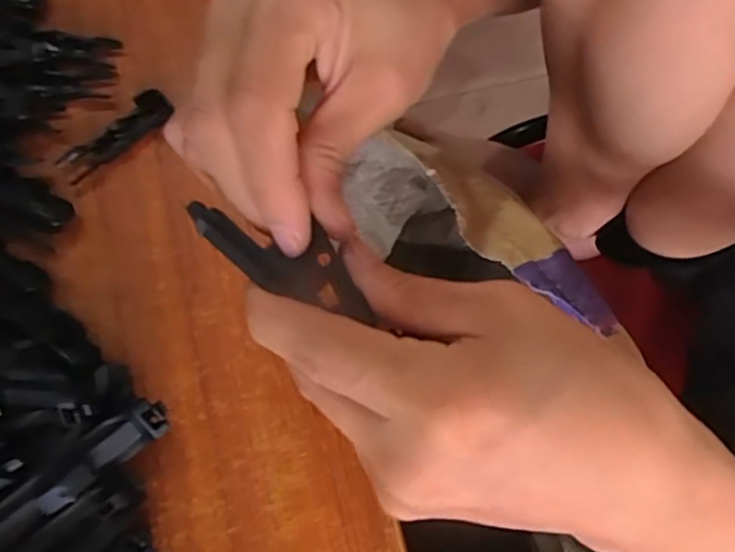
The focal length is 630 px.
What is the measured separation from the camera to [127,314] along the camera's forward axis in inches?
10.60

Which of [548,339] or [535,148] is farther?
[535,148]

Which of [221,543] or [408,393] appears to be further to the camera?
[221,543]

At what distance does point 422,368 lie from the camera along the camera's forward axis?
0.15 metres

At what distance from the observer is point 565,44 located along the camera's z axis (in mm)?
259

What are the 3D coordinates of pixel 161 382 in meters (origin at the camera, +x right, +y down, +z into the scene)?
(-0.085, 0.044, 0.262)

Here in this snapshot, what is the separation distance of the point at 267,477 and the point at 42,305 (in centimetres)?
11.7

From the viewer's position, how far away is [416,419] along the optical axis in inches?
5.68

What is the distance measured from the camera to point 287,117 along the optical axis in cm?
16.7

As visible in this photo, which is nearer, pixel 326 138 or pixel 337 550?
pixel 326 138

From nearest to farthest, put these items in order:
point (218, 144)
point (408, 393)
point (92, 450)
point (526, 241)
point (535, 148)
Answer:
point (408, 393), point (218, 144), point (92, 450), point (526, 241), point (535, 148)

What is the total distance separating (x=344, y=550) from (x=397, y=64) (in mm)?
179

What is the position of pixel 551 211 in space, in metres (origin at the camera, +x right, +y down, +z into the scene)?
(0.120, -0.042, 0.410)

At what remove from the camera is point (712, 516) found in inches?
6.64

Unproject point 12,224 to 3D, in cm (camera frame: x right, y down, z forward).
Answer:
(-15.1, -2.2, 26.9)

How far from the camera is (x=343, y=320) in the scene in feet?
0.55

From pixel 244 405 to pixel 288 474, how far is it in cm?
3.3

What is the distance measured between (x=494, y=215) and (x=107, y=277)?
0.642 ft

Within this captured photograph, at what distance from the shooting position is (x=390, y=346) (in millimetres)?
159

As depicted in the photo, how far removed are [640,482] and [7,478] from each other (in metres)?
0.21

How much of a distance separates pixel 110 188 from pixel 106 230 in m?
0.02

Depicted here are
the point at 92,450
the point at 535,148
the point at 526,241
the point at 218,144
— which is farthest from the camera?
the point at 535,148

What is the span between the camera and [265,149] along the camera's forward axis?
16.9 cm
